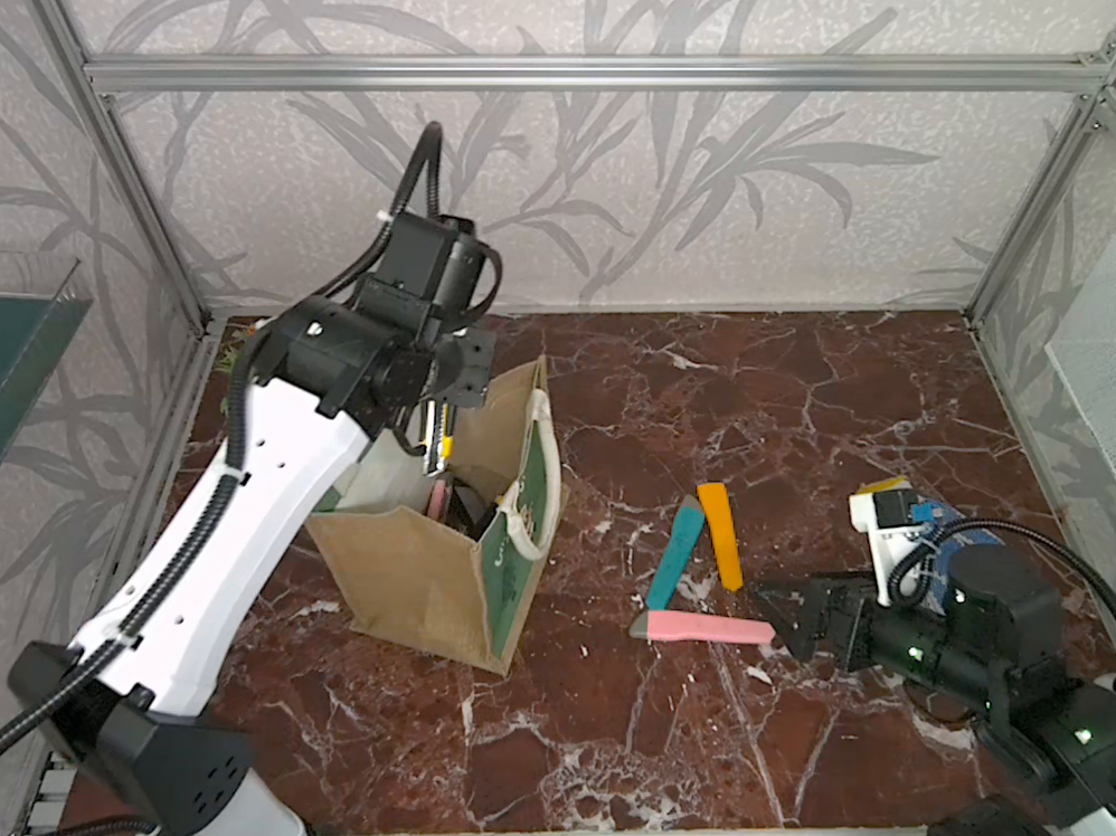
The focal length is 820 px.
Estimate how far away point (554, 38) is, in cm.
95.5
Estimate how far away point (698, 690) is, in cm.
87.8
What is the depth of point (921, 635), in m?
0.628
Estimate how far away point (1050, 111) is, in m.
1.027
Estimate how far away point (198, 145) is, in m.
1.052
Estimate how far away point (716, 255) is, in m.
1.212
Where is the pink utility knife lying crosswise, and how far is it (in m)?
(650, 623), 0.907 m
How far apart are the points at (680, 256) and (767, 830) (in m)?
0.746
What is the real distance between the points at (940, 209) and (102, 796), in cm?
123.0
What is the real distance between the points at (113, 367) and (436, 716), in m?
0.619
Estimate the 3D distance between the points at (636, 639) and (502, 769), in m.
0.195
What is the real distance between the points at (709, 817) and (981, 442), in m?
0.613
